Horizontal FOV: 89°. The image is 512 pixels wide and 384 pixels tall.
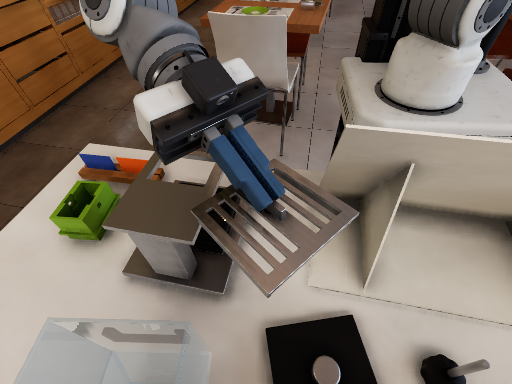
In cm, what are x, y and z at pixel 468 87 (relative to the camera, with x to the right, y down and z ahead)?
(44.4, -21.8, 54.9)

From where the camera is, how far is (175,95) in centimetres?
21.5

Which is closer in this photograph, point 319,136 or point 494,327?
point 494,327

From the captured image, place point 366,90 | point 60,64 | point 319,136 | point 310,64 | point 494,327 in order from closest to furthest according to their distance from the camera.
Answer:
point 494,327 → point 366,90 → point 319,136 → point 60,64 → point 310,64

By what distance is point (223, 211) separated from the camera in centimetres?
24.9

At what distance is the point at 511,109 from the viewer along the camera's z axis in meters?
0.491

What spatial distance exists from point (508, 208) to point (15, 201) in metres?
2.227

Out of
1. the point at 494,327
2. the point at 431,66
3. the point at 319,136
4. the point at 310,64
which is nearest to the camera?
the point at 494,327

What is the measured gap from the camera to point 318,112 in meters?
2.172

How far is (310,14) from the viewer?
1486 mm

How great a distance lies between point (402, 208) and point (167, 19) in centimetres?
48.2

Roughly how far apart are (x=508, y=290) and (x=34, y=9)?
10.035 feet

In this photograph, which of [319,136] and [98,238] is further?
[319,136]

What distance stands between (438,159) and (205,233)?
348 mm

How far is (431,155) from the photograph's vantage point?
0.263 meters

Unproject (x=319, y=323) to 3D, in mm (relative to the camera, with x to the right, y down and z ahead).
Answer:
(87, 180, 360)

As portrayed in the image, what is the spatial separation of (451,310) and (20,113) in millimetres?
2773

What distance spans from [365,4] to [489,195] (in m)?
5.082

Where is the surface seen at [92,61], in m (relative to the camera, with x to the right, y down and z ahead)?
(-1.619, -1.293, 2.602)

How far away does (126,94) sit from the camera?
8.113ft

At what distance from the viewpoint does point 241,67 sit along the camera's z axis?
245mm

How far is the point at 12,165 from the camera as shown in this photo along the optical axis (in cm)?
184.3

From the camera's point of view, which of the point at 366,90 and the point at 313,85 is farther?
the point at 313,85
